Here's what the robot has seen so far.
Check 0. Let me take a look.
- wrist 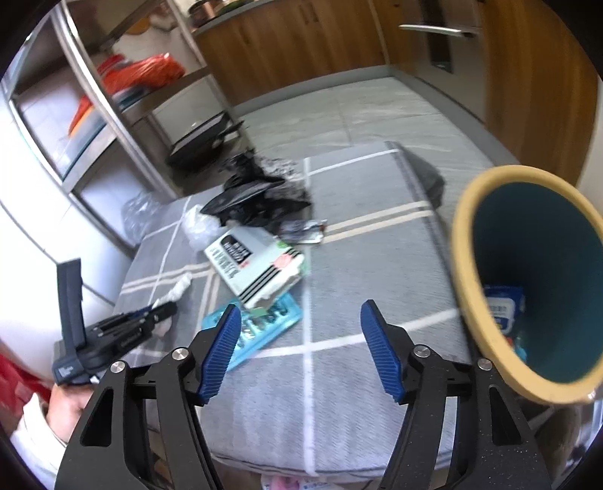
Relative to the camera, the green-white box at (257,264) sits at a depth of 22.8 centimeters.
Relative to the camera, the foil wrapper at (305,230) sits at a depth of 26.0 centimeters.
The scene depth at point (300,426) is 14.6 centimeters.
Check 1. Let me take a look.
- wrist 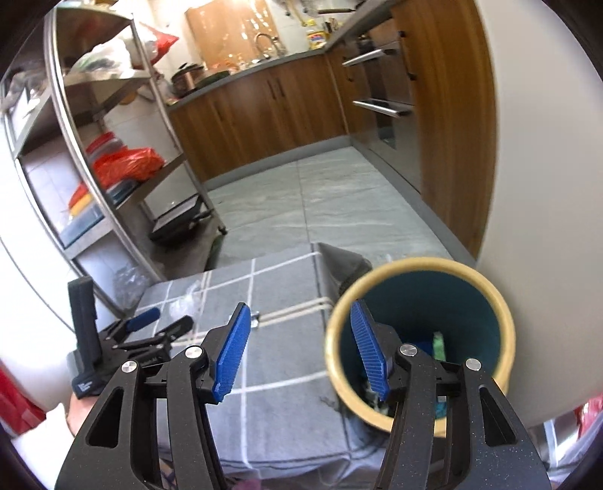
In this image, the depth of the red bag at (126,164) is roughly 49.5 centimeters.
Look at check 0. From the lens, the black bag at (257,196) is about 25.0 centimeters away.
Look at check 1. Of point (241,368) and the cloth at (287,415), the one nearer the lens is the cloth at (287,415).
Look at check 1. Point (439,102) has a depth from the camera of 39.7 centimeters.
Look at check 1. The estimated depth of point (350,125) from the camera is 140.9 centimeters.
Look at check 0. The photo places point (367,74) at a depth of 118.6 centimeters.
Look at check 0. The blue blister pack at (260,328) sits 20.4 centimeters from the camera.
